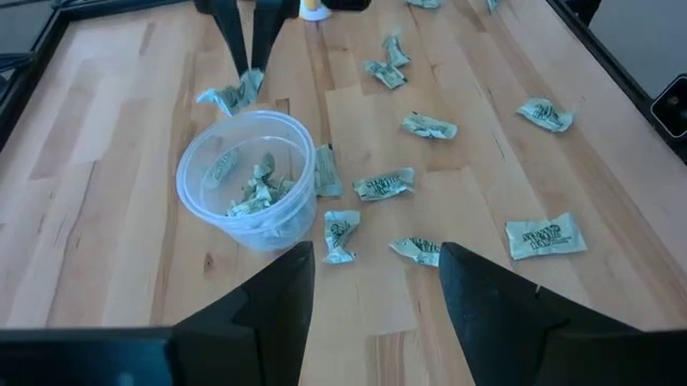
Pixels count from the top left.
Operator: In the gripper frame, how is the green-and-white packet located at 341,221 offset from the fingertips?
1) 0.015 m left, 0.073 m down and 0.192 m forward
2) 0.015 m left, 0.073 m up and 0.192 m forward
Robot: 1
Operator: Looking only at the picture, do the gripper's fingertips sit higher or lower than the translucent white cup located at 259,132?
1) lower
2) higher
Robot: 1
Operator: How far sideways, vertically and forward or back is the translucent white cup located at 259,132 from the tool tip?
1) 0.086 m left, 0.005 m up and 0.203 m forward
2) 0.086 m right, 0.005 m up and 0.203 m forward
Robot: 1
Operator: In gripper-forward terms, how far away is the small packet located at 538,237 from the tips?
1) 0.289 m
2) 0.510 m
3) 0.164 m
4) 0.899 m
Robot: 3
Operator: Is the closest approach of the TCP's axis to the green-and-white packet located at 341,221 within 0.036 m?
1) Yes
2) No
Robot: 2
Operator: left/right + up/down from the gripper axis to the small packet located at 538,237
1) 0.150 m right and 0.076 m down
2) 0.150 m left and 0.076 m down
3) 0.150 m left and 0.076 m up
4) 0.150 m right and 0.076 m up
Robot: 1
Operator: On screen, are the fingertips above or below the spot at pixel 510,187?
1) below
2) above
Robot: 1
